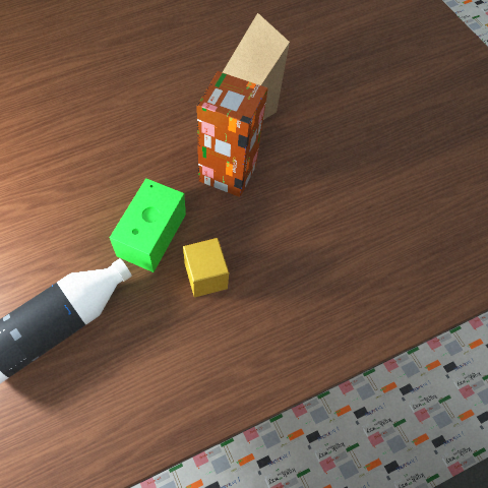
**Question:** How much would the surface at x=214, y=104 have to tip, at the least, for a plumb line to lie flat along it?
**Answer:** about 89 deg

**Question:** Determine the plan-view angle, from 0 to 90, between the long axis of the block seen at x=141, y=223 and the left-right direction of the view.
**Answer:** about 67 deg

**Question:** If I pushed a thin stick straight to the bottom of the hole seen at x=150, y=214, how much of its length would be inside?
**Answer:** about 0.004 metres

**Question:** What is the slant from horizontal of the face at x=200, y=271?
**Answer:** about 0 deg

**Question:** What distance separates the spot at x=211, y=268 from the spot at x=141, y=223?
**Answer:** about 0.119 metres

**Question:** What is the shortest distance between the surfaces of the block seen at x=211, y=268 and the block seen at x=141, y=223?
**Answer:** about 0.035 metres

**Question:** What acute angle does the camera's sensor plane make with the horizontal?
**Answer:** about 27 deg

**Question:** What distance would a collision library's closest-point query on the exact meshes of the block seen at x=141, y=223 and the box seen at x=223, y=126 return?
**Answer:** about 0.063 metres

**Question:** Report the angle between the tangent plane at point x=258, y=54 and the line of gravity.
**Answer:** about 37 deg

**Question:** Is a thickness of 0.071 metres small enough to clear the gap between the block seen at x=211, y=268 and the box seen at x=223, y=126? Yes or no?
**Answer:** yes

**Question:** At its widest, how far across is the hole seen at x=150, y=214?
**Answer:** about 0.025 metres

